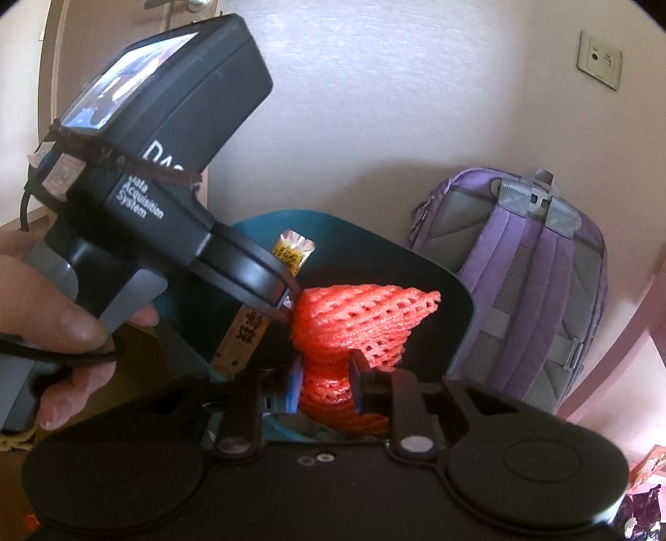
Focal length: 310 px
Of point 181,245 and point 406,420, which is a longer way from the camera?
point 181,245
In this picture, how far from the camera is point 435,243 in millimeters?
414 mm
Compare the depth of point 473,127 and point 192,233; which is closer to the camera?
point 192,233
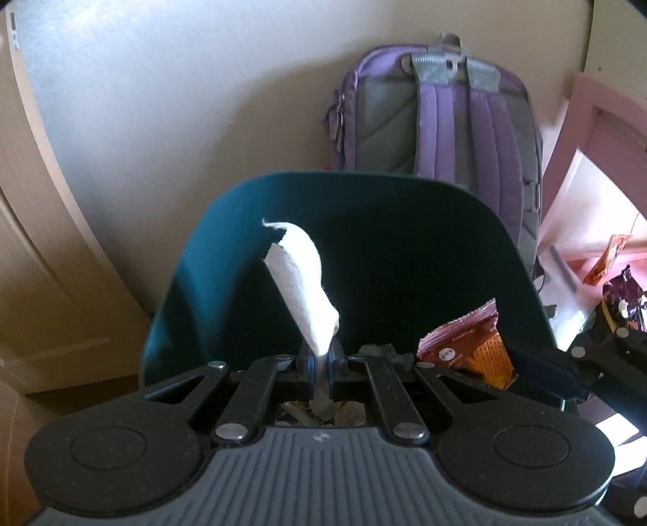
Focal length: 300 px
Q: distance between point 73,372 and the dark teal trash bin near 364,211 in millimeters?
957 mm
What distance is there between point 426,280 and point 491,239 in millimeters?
94 mm
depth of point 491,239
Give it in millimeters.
201 mm
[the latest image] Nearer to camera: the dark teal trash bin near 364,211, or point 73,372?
the dark teal trash bin near 364,211
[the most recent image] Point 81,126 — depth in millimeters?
359 mm
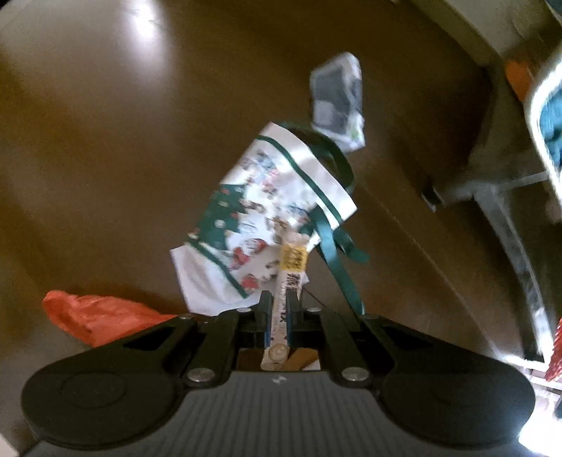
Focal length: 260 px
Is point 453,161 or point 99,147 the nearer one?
point 99,147
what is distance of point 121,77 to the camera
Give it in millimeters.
281 mm
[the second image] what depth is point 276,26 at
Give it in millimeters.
316 mm
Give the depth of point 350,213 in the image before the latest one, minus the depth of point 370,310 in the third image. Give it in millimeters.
-48 mm
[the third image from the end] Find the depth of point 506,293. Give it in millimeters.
361 mm
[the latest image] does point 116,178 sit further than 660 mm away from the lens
nope
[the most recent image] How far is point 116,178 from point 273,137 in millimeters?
196 mm
